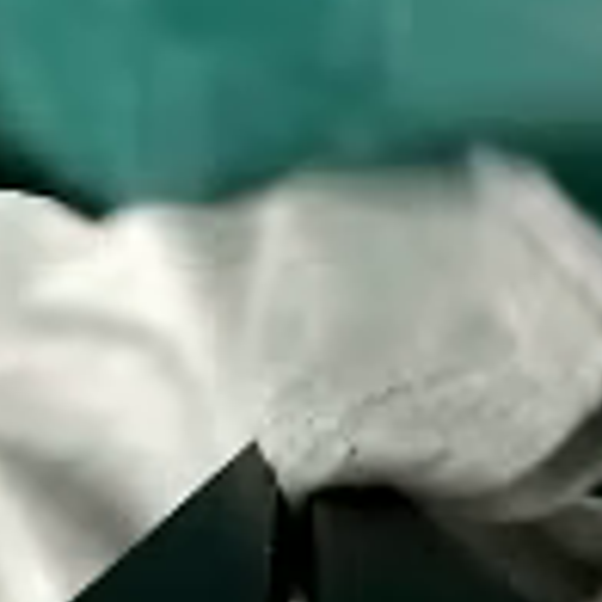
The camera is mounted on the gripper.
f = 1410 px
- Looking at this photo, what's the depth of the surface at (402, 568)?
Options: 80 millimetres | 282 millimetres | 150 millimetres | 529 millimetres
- 150 millimetres
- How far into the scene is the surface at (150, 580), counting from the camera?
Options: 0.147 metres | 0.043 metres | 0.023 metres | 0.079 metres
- 0.147 metres
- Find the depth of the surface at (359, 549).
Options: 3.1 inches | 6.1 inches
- 6.1 inches
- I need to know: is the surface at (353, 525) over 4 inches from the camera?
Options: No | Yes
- Yes
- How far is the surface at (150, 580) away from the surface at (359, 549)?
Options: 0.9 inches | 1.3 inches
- 0.9 inches
